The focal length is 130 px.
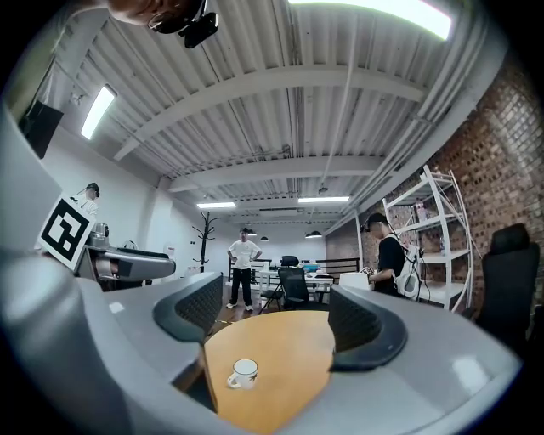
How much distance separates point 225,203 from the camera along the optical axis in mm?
3133

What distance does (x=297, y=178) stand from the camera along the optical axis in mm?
3015

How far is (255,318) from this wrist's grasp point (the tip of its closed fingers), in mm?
920

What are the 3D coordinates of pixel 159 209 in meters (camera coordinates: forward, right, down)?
(2.615, -2.910, -0.127)

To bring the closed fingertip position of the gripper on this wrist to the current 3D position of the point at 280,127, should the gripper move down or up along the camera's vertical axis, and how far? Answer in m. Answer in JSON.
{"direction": "up", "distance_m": 1.343}

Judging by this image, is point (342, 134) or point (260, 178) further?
point (260, 178)

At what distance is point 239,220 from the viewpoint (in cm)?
506.6

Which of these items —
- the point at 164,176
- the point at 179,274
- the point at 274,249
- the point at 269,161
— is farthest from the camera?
the point at 274,249

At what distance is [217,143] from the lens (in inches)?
76.15

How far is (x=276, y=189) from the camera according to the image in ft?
11.658

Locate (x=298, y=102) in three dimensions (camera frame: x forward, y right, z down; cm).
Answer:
(127.7, 31.1, -139.9)

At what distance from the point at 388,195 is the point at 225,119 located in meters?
3.374

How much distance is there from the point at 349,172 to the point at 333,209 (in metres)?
2.616

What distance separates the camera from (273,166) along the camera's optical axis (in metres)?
2.325

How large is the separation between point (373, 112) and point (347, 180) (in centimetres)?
187.5

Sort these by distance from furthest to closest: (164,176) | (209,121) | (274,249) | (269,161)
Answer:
(274,249), (164,176), (269,161), (209,121)

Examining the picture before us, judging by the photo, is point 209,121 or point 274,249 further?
point 274,249

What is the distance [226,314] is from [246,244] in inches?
55.00

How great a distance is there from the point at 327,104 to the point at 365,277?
1.877m

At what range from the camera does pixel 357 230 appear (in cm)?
368.2

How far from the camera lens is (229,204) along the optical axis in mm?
3147

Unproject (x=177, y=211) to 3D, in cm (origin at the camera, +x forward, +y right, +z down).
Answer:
(356.1, -311.8, -7.9)

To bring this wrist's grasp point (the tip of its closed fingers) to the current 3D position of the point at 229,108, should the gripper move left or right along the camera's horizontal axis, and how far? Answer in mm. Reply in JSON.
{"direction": "left", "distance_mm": 582}

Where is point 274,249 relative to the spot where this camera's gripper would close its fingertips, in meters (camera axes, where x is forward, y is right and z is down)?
(4.960, 0.020, 1.363)

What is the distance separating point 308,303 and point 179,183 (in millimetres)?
3672

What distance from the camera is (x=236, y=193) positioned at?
383.7 cm

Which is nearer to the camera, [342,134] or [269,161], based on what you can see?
[342,134]
